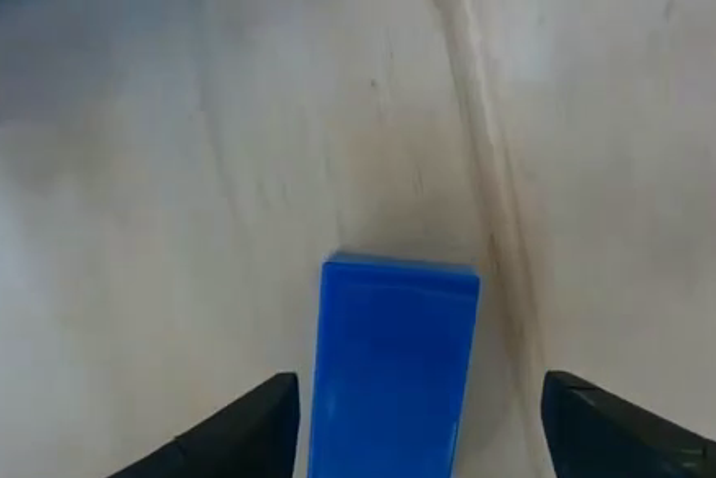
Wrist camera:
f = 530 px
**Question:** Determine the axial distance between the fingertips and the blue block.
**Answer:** Approximately 0.5 cm

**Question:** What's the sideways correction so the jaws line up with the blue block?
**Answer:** Left by 0.6 cm

